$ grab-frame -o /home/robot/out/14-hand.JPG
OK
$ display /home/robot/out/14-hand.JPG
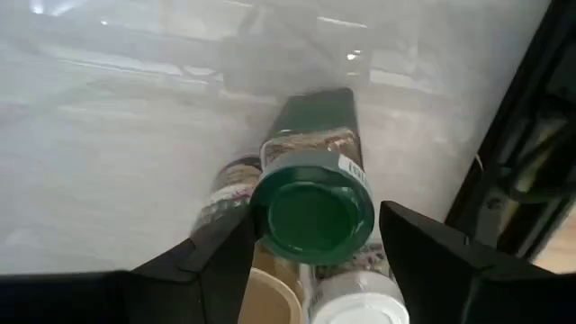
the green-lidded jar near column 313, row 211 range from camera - 9.5 cm
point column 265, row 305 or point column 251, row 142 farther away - point column 251, row 142
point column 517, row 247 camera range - 23.5 cm
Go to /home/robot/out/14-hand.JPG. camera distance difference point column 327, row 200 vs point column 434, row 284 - 2.0 cm
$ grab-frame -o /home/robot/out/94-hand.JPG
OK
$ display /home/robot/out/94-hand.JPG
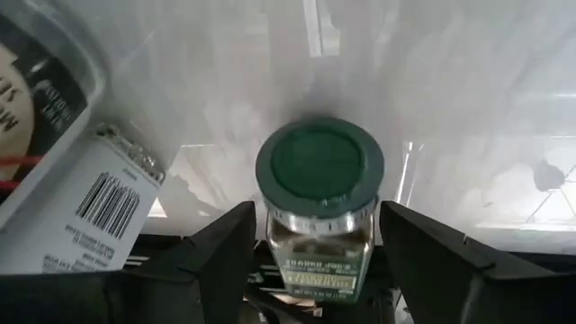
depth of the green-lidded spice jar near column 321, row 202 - 9.0 cm
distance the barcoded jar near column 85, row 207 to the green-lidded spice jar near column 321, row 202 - 9.9 cm
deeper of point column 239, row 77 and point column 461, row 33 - point column 239, row 77
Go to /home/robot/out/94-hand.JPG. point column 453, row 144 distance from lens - 12.2 cm
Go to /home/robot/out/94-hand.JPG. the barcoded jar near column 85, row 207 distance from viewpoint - 11.9 cm
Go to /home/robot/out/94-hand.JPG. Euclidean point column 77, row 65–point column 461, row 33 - 12.9 cm
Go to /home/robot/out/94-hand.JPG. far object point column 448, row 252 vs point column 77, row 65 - point column 77, row 65
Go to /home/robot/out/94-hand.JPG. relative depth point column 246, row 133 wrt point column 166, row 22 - 3.7 cm
